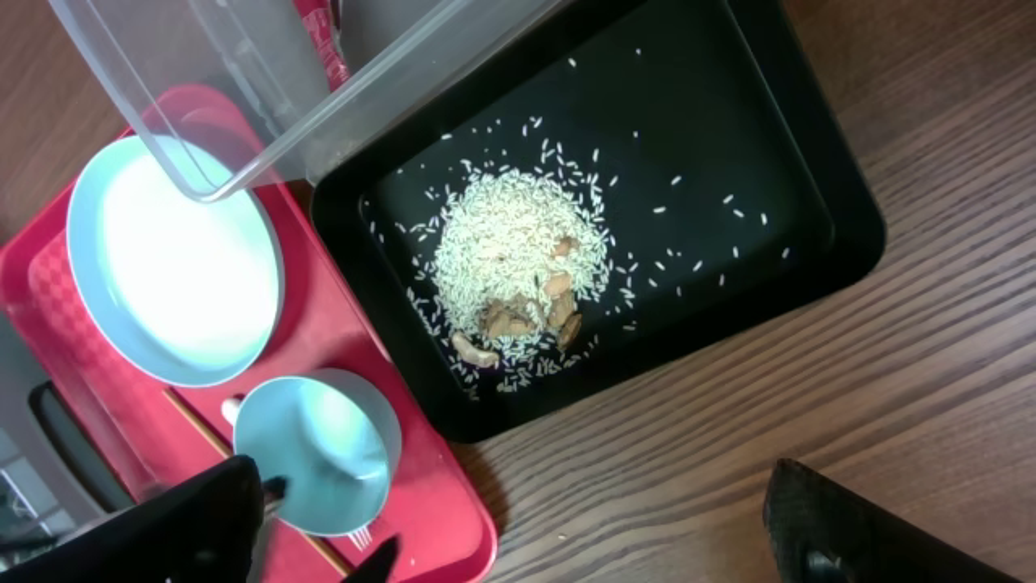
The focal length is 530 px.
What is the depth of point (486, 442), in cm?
37.0
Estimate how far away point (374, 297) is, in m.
0.34
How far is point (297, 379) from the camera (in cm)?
33.6
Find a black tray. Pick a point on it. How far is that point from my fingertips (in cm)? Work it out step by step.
Where the fingertips would meet: at (511, 483), depth ≈ 9.5 cm
Black tray: at (688, 75), depth ≈ 28.2 cm
Forward = object depth − fingertip depth = 28.2 − 9.5 = 18.7 cm
Right of the fingertips ≈ 9.5 cm
Down from the fingertips ≈ -15.1 cm
Straight-line distance = √(forward² + right² + down²) = √(18.7² + 9.5² + (-15.1)²) = 25.8 cm
